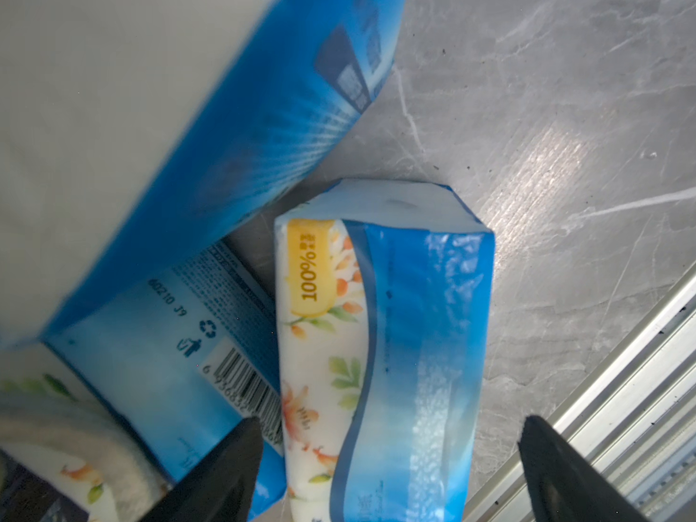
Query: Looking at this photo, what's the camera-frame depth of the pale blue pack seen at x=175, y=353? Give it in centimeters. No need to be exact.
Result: approximately 11 centimetres
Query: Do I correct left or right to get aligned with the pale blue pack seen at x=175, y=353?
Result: left
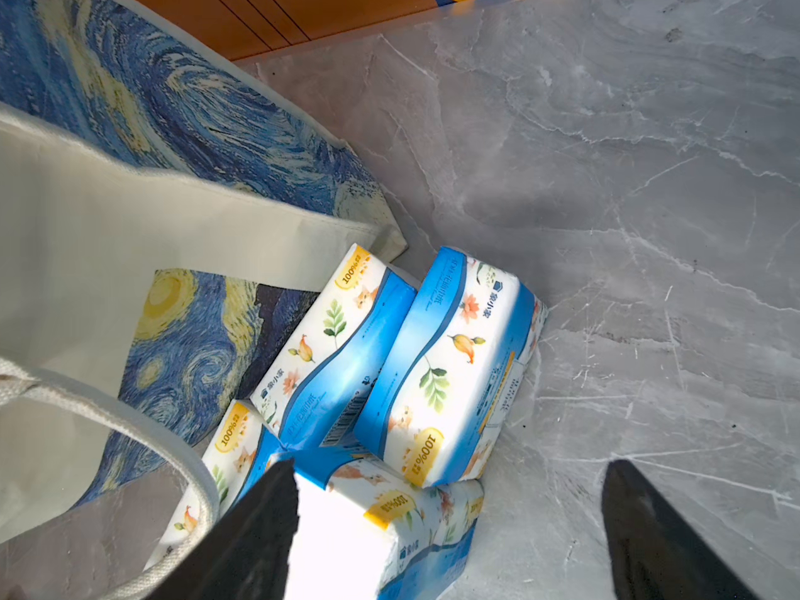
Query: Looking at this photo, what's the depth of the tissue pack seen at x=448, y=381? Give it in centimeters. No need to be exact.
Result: approximately 26 centimetres
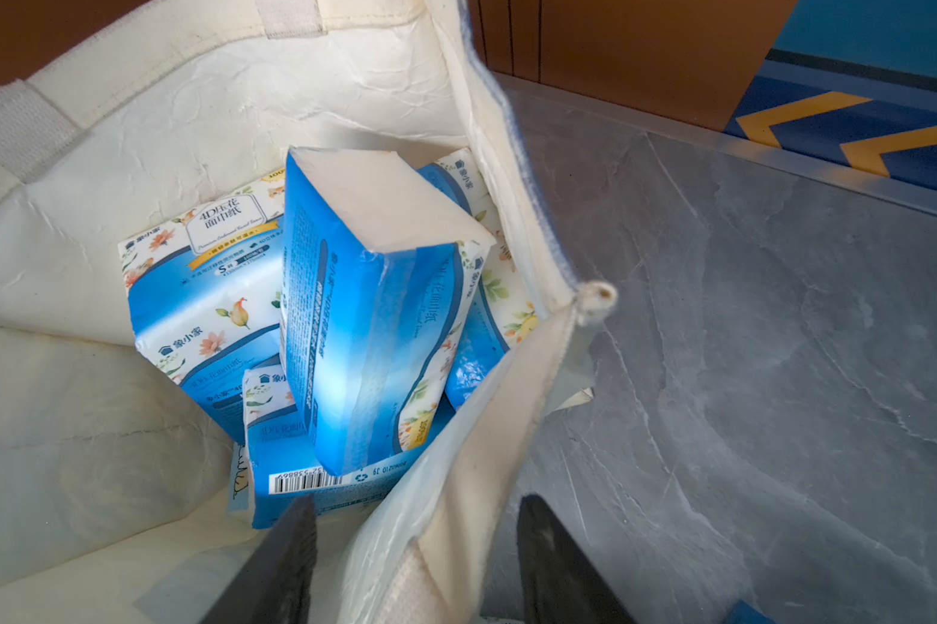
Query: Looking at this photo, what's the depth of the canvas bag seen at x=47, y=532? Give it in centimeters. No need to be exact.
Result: approximately 22 centimetres
